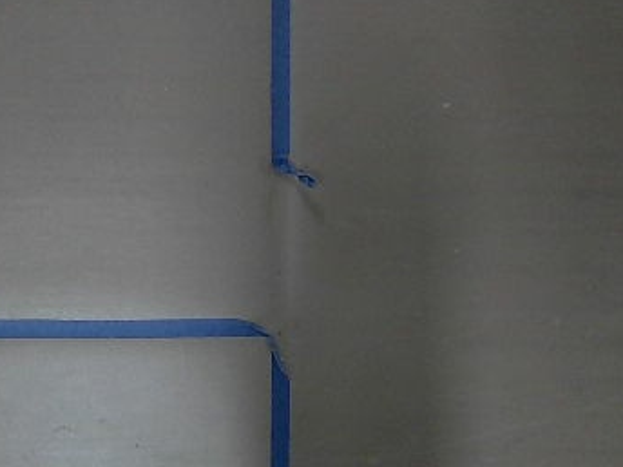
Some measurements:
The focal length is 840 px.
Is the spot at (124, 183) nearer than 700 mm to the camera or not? yes
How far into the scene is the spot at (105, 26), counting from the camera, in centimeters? 43.4
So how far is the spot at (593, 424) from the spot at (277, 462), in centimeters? 17.3
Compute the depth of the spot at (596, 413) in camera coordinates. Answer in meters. 0.464
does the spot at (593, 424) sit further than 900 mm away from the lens no
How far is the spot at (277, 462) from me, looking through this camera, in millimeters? 451
